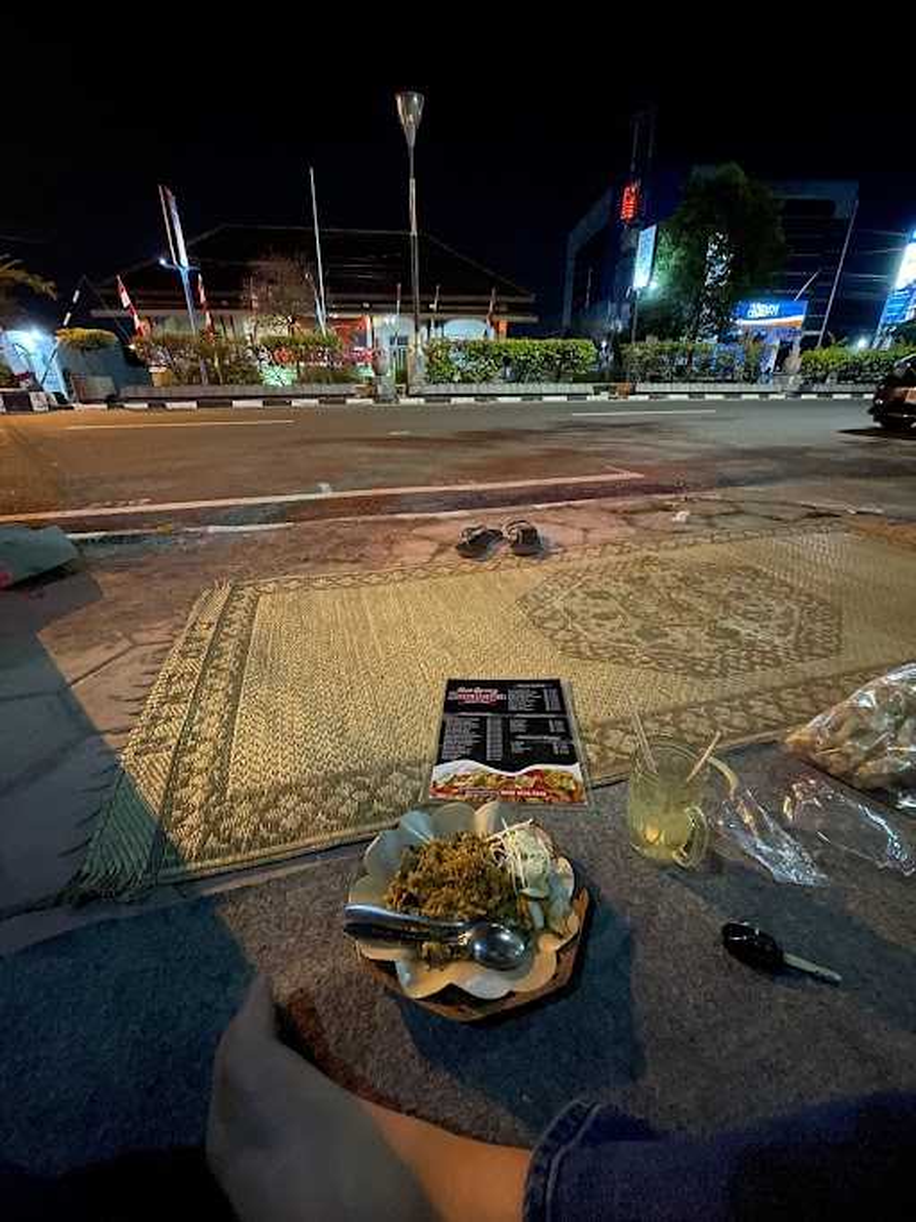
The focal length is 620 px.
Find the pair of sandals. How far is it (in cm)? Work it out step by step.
Location: (492, 537)
Endpoints: (455, 544), (539, 537)
Size in pixels = √((539 − 455)² + (544 − 537)²) = 84 px
Physical size ≈ 22.0 cm
Depth = focal length × physical size / size in pixels = 620 × 22.0 / 84 = 162.4 cm
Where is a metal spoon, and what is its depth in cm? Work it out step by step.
Location: (448, 933)
Endpoints: (344, 915), (530, 950)
Size in pixels = √((530 − 344)² + (950 − 915)²) = 189 px
Physical size ≈ 16.9 cm
Depth = focal length × physical size / size in pixels = 620 × 16.9 / 189 = 55.4 cm
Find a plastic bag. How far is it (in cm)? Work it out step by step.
Location: (763, 841)
Endpoints: (718, 807), (822, 886)
Size in pixels = √((822 − 718)² + (886 − 807)²) = 131 px
Physical size ≈ 15.4 cm
Depth = focal length × physical size / size in pixels = 620 × 15.4 / 131 = 72.9 cm
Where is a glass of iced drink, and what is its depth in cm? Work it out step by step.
Location: (670, 804)
Endpoints: (670, 739), (671, 865)
Size in pixels = √((671 − 670)² + (865 − 739)²) = 126 px
Physical size ≈ 14.2 cm
Depth = focal length × physical size / size in pixels = 620 × 14.2 / 126 = 69.9 cm
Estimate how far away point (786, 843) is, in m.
0.732
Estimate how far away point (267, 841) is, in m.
0.726
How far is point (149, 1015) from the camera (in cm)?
57.6
